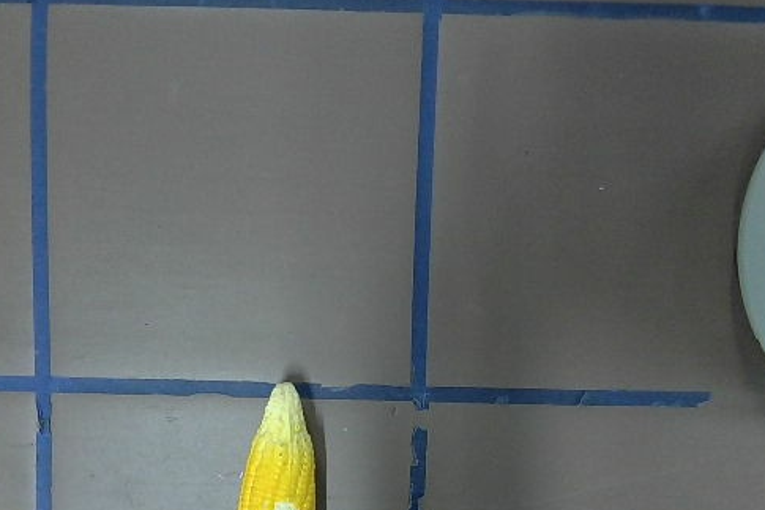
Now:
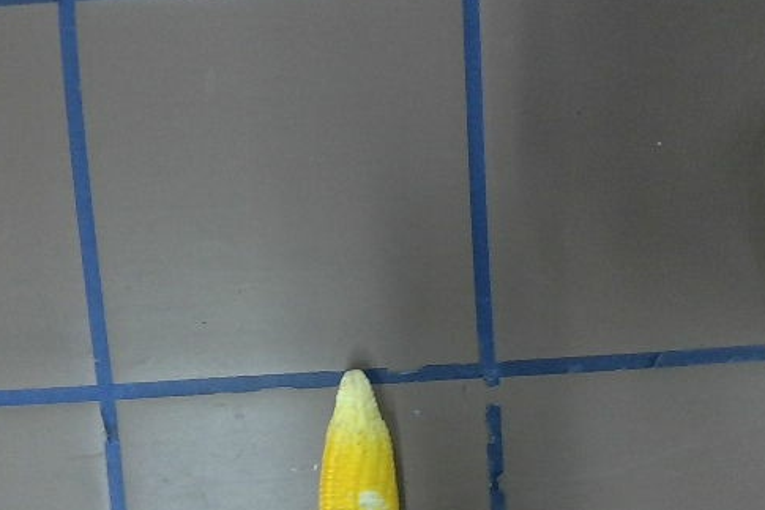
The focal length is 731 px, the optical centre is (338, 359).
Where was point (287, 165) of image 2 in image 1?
[238, 178]
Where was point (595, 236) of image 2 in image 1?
[530, 272]
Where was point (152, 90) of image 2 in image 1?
[113, 95]
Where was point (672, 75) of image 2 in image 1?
[616, 124]
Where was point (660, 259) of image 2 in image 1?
[592, 301]
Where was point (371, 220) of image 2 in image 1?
[315, 238]
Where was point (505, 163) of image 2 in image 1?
[449, 195]
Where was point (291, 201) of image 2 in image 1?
[238, 213]
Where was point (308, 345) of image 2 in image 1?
[244, 354]
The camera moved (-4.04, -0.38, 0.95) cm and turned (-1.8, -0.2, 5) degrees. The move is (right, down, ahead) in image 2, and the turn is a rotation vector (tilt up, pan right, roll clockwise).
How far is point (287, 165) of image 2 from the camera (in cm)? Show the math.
Same point in image 1: (238, 178)
Lens distortion: small
Without the rotation = (238, 178) rotated by (1.8, 0.2, -5) degrees = (223, 163)
Shift in x = 223 - 287 = -64 px
Pixels from centre = 223 - 338 = -115 px
Depth = (focal length * move right - pixels from centre * move ahead) / shift = (731 * (-4.04) - (-115) * 0.95) / (-64) = (-2953.24 - (-109.25)) / (-64) = -2843.99 / (-64) = 44.4 cm
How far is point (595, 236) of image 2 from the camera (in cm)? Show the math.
Same point in image 1: (530, 272)
Lens distortion: small
Without the rotation = (530, 272) rotated by (1.8, 0.2, -5) degrees = (524, 232)
Shift in x = 524 - 595 = -71 px
Pixels from centre = 524 - 338 = 186 px
Depth = (focal length * move right - pixels from centre * move ahead) / shift = (731 * (-4.04) - 186 * 0.95) / (-71) = (-2953.24 - 176.7) / (-71) = -3129.94 / (-71) = 44.1 cm
